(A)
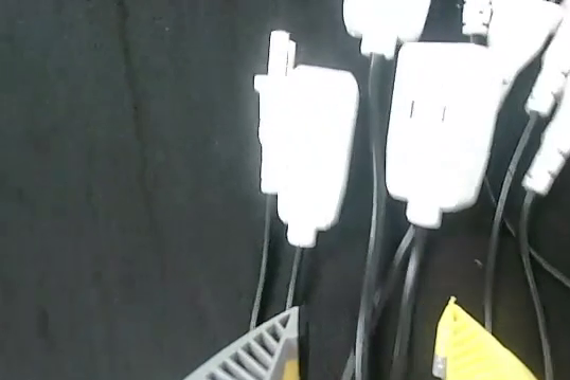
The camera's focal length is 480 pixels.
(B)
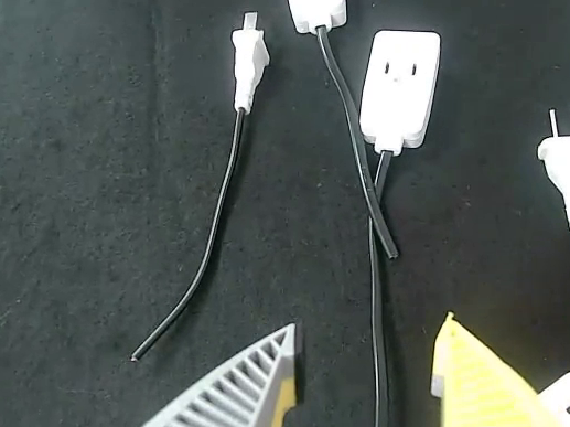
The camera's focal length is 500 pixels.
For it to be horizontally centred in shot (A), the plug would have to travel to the left.
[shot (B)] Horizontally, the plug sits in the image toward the right.
